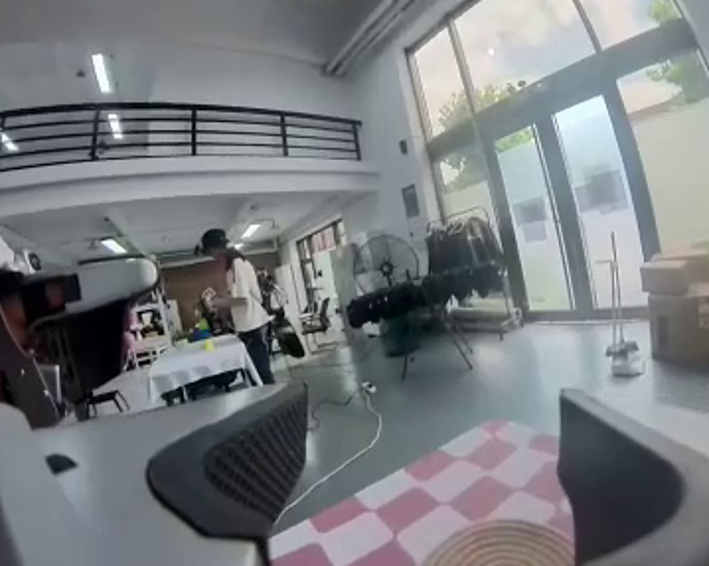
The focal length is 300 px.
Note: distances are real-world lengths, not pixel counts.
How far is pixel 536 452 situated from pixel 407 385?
2.24 meters

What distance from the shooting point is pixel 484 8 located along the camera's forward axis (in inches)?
102.73

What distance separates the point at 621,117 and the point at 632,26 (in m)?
0.95

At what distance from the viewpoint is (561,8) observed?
183.8 cm

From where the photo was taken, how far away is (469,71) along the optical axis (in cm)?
308.4

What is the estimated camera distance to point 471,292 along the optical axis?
2.54 m

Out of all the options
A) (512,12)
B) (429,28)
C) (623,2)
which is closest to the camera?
(623,2)

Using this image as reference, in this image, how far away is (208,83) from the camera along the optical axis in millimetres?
3755

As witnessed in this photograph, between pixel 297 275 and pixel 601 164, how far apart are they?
719.7cm

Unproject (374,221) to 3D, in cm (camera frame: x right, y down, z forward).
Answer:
(32.4, -105.8, 508.1)

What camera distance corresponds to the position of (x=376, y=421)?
210.1cm

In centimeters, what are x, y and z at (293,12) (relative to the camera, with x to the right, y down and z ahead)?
(-137.9, -474.4, 416.5)

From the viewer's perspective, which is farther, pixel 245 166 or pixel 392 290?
pixel 245 166

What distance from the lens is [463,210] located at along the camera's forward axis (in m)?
3.74

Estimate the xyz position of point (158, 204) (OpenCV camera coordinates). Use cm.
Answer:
(-249.8, -91.1, 349.7)

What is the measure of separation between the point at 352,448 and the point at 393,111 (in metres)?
4.37

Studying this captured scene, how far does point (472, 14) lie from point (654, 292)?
157.46 inches

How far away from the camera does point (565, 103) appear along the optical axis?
2.18m

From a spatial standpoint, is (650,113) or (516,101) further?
(516,101)

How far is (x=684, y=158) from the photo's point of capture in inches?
54.94

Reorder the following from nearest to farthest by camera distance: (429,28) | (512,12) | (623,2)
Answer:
(623,2) < (512,12) < (429,28)

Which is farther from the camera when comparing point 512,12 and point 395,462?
point 512,12

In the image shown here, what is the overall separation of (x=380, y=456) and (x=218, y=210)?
4.33 metres
